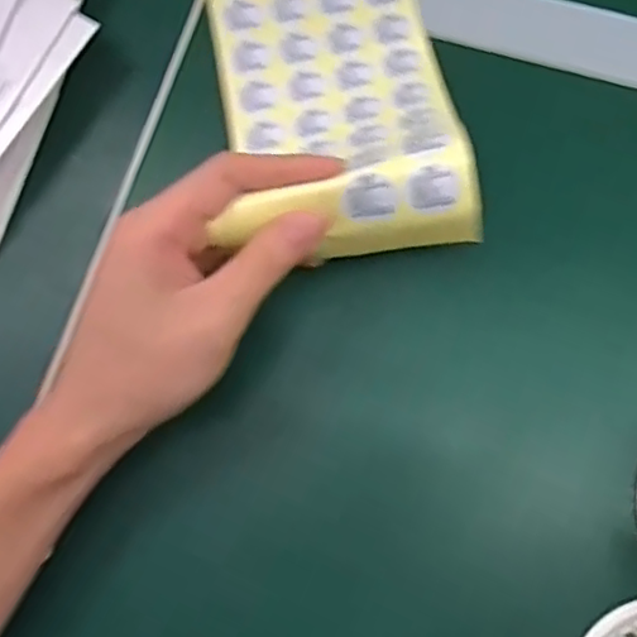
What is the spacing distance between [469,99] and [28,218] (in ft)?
0.786

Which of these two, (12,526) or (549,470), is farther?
(549,470)

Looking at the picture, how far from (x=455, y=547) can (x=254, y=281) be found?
0.654 ft

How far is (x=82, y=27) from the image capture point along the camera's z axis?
37.3 centimetres

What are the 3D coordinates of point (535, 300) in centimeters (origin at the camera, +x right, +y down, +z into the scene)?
(12.2, -1.0, 41.1)

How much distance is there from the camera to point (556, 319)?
410 millimetres

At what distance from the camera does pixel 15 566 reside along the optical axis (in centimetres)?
32.7

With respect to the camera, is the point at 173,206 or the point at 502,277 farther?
the point at 502,277

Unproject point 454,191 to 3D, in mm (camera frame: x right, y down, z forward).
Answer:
(56, -52, 298)

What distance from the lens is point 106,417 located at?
1.006 feet

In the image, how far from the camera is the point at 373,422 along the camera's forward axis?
1.300ft

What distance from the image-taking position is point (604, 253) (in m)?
0.409

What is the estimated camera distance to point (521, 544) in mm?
410

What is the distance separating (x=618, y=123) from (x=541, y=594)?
261 mm

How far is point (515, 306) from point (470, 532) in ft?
0.407

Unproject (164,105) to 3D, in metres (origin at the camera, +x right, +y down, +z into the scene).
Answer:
(-0.081, -0.114, 0.398)

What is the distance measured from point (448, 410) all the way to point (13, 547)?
0.693 feet

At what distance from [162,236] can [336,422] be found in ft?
0.477

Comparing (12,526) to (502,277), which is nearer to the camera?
(12,526)

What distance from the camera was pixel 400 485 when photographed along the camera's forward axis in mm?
403

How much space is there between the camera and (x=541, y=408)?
16.12 inches
